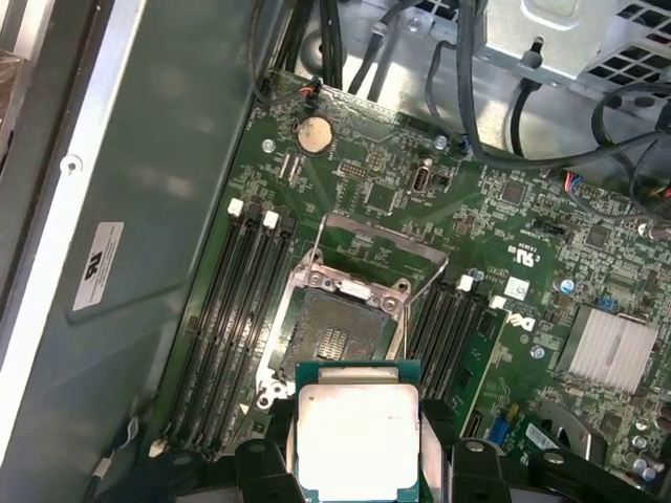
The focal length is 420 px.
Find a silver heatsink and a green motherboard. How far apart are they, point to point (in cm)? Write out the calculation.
Silver heatsink: pixel (606, 351), depth: about 24.4 cm
Green motherboard: pixel (495, 261), depth: about 25.3 cm
Difference across the image: about 8.3 cm
Depth difference = 25.3 - 24.4 = 0.9 cm
Total distance = sqrt(difference across the image^2 + depth difference^2) = sqrt(8.3^2 + 0.9^2) = 8.3 cm
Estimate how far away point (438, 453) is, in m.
0.113
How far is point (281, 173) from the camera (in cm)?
24.7
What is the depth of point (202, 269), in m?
0.250
